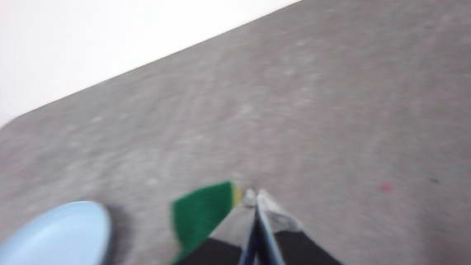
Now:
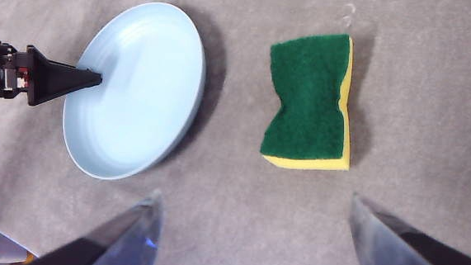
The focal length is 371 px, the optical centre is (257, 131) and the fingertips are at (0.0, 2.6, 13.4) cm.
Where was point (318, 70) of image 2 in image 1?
[209, 208]
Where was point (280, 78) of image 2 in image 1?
[180, 222]
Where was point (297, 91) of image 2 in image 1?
[193, 227]
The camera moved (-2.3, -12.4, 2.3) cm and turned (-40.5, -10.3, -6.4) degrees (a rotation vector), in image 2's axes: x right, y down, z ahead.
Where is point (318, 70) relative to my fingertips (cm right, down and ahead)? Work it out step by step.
Match in image 1: (209, 208)
Lens distortion: small
With the camera's turn undone = (209, 208) rotated by (40.5, 10.3, 6.4) degrees = (284, -75)
Shift in y = -75 - 70 = -145 px
Pixels from centre = -75 - 131 = -206 px
Depth = (focal length * move down - pixels from centre * move ahead) / shift = (371 * (-12.4) - (-206) * 2.3) / (-145) = (-4600.4 - (-473.8)) / (-145) = -4126.6 / (-145) = 28.5 cm
Right of the camera = (x - centre x) * depth / focal length = (318 - 257) * 28.5 / 371 = 4.7 cm
Down from the camera = (y - centre y) * depth / focal length = (70 - 131) * 28.5 / 371 = -4.7 cm
Offset = (right, down, depth) - fingertips = (4.7, -4.7, 28.5) - (0.0, 2.6, 13.4) = (4.7, -7.3, 15.1) cm
Would closing now pinch that exact spot? no
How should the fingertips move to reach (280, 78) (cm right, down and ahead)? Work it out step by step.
Match in image 1: (180, 222)
Lens distortion: small
With the camera's turn undone = (180, 222) rotated by (40.5, 10.3, 6.4) degrees = (252, -61)
Shift in y = -61 - 78 = -139 px
Pixels from centre = -61 - 131 = -192 px
Depth = (focal length * move down - pixels from centre * move ahead) / shift = (371 * (-12.4) - (-192) * 2.3) / (-139) = (-4600.4 - (-441.6)) / (-139) = -4158.8 / (-139) = 29.9 cm
Right of the camera = (x - centre x) * depth / focal length = (280 - 257) * 29.9 / 371 = 1.9 cm
Down from the camera = (y - centre y) * depth / focal length = (78 - 131) * 29.9 / 371 = -4.3 cm
Offset = (right, down, depth) - fingertips = (1.9, -4.3, 29.9) - (0.0, 2.6, 13.4) = (1.9, -6.9, 16.5) cm
Would closing now pinch that exact spot? no
